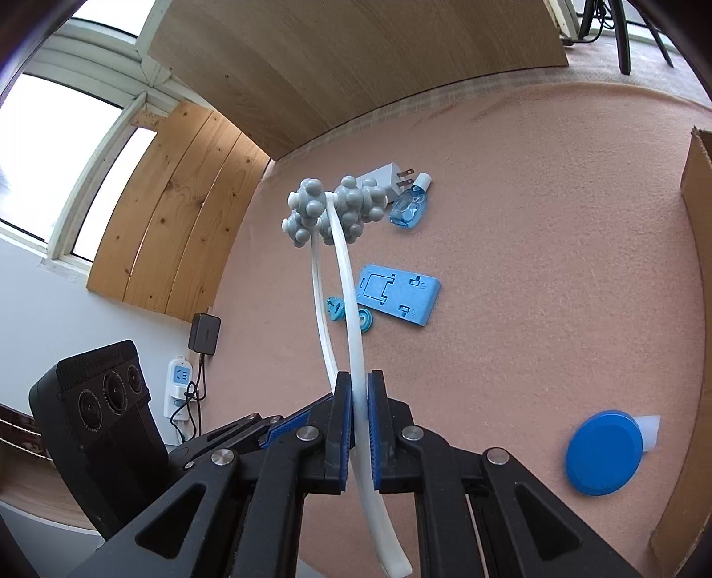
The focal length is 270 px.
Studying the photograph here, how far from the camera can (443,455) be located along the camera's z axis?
68 mm

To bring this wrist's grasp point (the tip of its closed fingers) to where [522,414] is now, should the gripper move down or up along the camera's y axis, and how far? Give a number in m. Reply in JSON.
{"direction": "down", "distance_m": 0.029}

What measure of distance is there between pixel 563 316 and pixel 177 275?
0.554 metres

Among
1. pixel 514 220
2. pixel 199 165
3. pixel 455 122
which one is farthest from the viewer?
pixel 199 165

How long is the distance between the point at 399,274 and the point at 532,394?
0.446ft

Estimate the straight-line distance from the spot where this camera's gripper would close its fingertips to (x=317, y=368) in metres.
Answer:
0.135

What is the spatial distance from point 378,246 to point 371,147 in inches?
6.13

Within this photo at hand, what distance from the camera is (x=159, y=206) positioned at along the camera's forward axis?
0.398 metres

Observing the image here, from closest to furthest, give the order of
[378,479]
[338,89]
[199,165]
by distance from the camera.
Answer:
[378,479], [338,89], [199,165]

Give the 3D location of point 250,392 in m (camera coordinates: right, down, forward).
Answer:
(-0.136, 0.107, 0.321)

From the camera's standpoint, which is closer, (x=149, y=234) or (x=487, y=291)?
(x=487, y=291)

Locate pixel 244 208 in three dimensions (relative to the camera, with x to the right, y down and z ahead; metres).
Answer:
(-0.229, -0.204, 0.503)

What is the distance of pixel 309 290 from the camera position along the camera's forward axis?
0.298 m

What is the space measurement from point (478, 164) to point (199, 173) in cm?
50.9

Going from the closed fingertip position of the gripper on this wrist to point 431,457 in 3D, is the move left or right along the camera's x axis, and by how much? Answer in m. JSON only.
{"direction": "right", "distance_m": 0.020}

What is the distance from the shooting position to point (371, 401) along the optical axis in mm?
99

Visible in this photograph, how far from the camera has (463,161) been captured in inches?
8.39

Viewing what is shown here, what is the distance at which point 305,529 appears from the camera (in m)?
0.209

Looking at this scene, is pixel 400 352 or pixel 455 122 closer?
pixel 400 352

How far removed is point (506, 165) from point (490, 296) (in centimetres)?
11.9

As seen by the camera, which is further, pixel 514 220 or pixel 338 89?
pixel 338 89

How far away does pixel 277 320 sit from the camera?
1.055ft

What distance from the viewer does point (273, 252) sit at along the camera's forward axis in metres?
0.376

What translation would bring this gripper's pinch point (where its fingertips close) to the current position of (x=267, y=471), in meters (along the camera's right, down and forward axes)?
(-0.025, 0.007, -0.068)

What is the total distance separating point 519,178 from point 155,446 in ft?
1.025

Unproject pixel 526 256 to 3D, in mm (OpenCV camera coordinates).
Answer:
(117, -36, 162)

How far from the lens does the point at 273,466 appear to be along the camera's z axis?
0.064 metres
